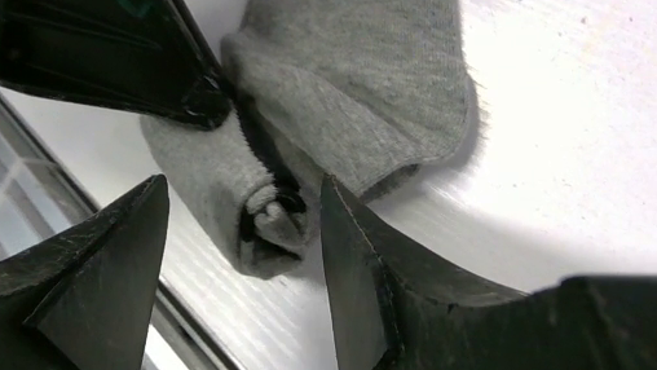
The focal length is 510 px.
lateral delta fingertips to the grey knitted sock seen at [345, 52]
Give it in mm.
Right 35 mm.
Robot, how far forward along the gripper's pointing direction is the grey knitted sock seen at [345, 52] from your fingertips? Give it in mm.
55 mm.
